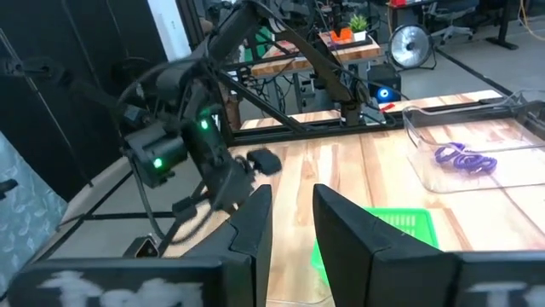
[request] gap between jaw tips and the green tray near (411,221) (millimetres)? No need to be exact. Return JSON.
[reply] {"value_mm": 354}
